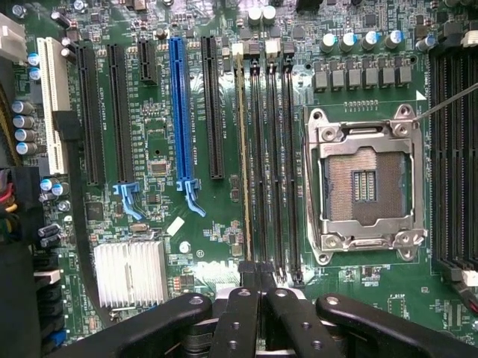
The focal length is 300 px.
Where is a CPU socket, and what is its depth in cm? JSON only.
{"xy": [364, 175], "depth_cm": 19.1}
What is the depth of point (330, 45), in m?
0.181
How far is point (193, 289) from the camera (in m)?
0.203
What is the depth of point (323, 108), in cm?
19.1
